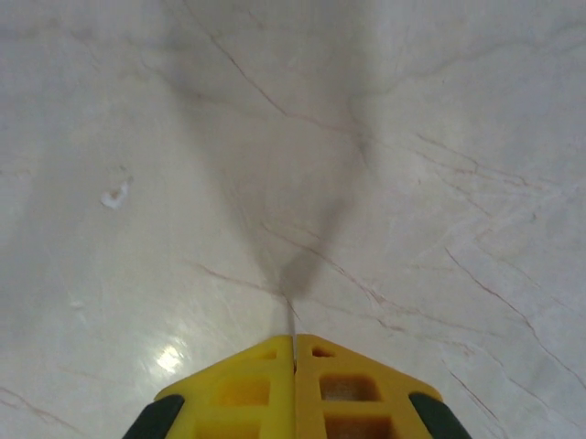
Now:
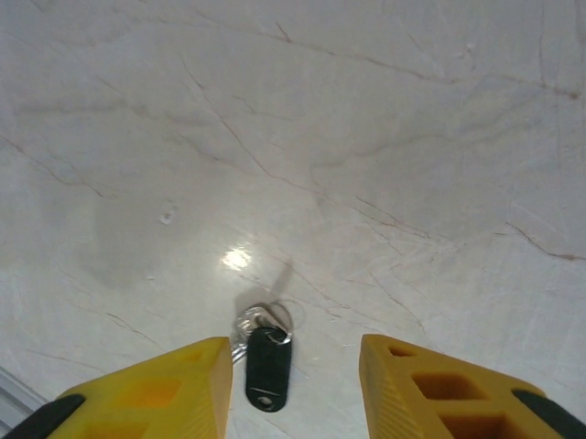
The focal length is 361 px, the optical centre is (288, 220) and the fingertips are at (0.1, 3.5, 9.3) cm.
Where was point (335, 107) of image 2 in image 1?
[380, 13]
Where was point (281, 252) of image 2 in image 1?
[304, 233]
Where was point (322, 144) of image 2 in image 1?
[364, 65]
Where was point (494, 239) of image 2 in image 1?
out of view
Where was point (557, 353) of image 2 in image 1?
out of view
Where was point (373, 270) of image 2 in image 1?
[449, 244]
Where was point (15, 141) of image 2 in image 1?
out of view
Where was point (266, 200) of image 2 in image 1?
[280, 153]
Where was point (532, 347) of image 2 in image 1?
out of view
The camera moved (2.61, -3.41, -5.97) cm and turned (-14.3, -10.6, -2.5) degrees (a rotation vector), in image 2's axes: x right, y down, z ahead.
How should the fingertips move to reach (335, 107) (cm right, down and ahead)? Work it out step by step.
Match in image 1: (380, 13)
Lens distortion: small
Corrected for the turn = (380, 13) rotated by (14.3, 10.6, 2.5) degrees = (500, -148)
Shift in y = -148 - 107 = -255 px
Pixels from centre = -148 - 220 = -368 px
Depth = (focal length · move down - pixels from centre · move ahead) / shift = (361 · (-3.41) - (-368) · (-5.97)) / (-255) = (-1231.01 - 2196.96) / (-255) = -3427.97 / (-255) = 13.4 cm
Right of the camera = (x - centre x) · depth / focal length = (335 - 288) · 13.4 / 361 = 1.7 cm
Down from the camera = (y - centre y) · depth / focal length = (107 - 220) · 13.4 / 361 = -4.2 cm
From the fingertips = (right, down, depth) - fingertips = (1.7, -4.2, 13.4) - (0.1, 3.5, 9.3) = (1.6, -7.7, 4.1) cm
Between the fingers? no
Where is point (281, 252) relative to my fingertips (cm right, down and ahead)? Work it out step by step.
Match in image 1: (304, 233)
Lens distortion: small
Corrected for the turn = (304, 233) rotated by (14.3, 10.6, 2.5) degrees = (375, 143)
Shift in y = 143 - 252 = -109 px
Pixels from centre = 143 - 220 = -77 px
Depth = (focal length · move down - pixels from centre · move ahead) / shift = (361 · (-3.41) - (-77) · (-5.97)) / (-109) = (-1231.01 - 459.69) / (-109) = -1690.7 / (-109) = 15.5 cm
Right of the camera = (x - centre x) · depth / focal length = (281 - 288) · 15.5 / 361 = -0.3 cm
Down from the camera = (y - centre y) · depth / focal length = (252 - 220) · 15.5 / 361 = 1.4 cm
From the fingertips = (right, down, depth) - fingertips = (-0.3, 1.4, 15.5) - (0.1, 3.5, 9.3) = (-0.4, -2.1, 6.2) cm
Between the fingers? no
